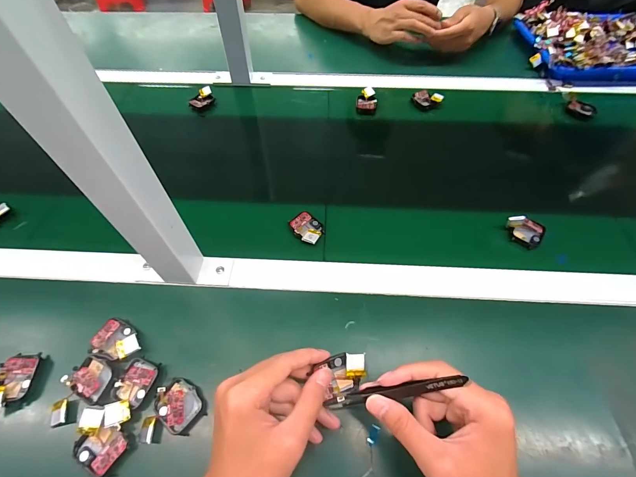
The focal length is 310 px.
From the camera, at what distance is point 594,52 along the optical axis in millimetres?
630

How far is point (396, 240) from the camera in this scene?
92.8 centimetres

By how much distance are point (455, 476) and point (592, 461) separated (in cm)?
18.4

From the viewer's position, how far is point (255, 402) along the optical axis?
24.5cm

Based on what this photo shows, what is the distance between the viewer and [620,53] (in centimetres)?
65.7

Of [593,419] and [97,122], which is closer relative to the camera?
[97,122]

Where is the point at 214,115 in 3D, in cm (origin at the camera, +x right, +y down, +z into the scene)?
(-20.1, -23.9, 59.1)

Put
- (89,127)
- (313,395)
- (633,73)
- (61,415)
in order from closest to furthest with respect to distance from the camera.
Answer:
(89,127)
(313,395)
(61,415)
(633,73)

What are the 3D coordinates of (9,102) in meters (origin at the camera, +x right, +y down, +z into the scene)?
(-0.185, -0.081, 0.179)

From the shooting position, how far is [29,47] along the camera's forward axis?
15.2cm

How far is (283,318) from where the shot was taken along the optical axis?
1.218ft

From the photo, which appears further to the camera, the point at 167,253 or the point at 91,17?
the point at 91,17

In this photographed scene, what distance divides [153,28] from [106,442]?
0.88 meters

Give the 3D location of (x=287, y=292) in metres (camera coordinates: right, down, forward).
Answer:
(-0.037, 0.065, 0.384)

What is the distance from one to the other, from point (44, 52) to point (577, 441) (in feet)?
1.69

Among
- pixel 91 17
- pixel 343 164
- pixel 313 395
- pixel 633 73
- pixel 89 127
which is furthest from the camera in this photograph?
pixel 343 164

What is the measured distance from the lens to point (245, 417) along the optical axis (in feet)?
0.78

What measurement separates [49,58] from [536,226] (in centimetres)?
52.6

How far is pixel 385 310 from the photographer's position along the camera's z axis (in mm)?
374

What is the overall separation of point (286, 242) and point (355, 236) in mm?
559

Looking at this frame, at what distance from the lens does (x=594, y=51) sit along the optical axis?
0.63m

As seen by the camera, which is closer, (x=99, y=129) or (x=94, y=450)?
(x=99, y=129)

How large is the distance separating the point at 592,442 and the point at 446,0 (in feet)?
8.04
